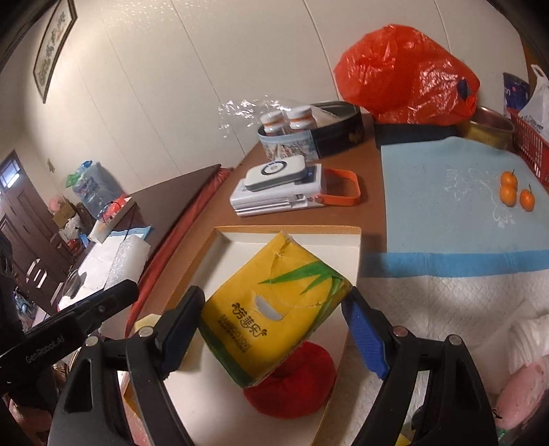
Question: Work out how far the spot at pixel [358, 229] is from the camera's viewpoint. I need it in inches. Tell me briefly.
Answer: Looks like 8.5 inches.

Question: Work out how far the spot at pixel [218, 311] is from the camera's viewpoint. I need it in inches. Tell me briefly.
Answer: Looks like 3.8 inches.

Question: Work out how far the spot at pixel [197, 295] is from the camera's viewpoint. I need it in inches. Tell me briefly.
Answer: Looks like 4.1 inches.

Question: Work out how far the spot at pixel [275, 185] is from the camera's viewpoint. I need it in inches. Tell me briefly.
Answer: Looks like 12.2 inches.

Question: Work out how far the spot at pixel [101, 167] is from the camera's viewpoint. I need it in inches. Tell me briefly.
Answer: Looks like 44.4 inches.

